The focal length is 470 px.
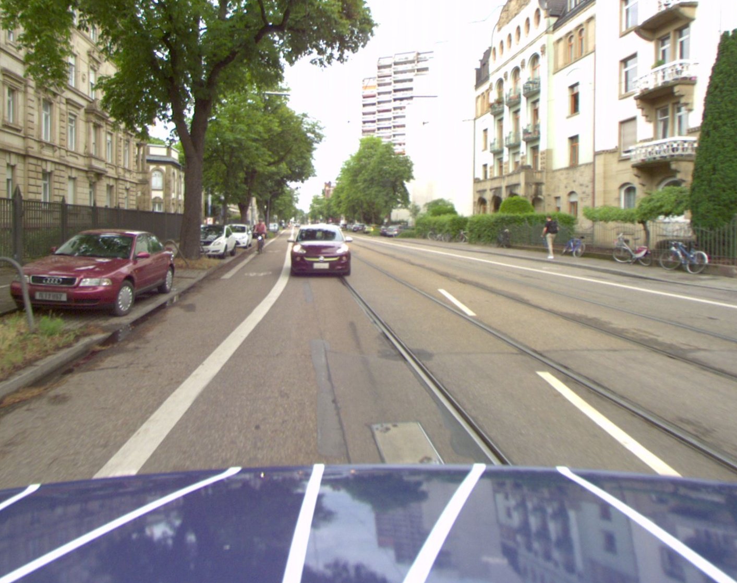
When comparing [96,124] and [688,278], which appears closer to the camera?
[688,278]

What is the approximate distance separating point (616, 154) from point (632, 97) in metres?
3.24

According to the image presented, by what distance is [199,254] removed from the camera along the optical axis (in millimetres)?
15511

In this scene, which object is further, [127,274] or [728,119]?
[728,119]

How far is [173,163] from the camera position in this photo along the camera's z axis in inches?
1910

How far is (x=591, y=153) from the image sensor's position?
30.3 m

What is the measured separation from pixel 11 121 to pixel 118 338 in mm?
20942

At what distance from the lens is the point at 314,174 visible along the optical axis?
190 feet

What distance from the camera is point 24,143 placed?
21236 mm

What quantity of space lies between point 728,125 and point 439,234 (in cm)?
2653

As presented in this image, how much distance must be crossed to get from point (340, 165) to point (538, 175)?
46.8m

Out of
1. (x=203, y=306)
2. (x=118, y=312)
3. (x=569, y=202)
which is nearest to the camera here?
(x=118, y=312)

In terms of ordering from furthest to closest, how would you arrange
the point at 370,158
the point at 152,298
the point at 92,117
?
the point at 370,158 > the point at 92,117 > the point at 152,298

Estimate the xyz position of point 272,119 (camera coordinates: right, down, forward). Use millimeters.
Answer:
(-6535, -11382, 29782)

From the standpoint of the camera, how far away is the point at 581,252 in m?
21.3

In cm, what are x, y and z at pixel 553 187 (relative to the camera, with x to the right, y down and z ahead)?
(1286, -756, 3475)

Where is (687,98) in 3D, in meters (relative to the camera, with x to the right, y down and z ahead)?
(14.19, -8.80, 22.14)

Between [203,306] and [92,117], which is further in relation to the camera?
[92,117]

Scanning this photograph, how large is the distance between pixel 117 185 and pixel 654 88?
3428 cm

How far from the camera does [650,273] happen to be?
16.3 m

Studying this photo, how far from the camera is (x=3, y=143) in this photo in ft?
64.3

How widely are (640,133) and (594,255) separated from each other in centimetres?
1041

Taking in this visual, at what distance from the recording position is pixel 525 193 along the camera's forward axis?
34.7 m
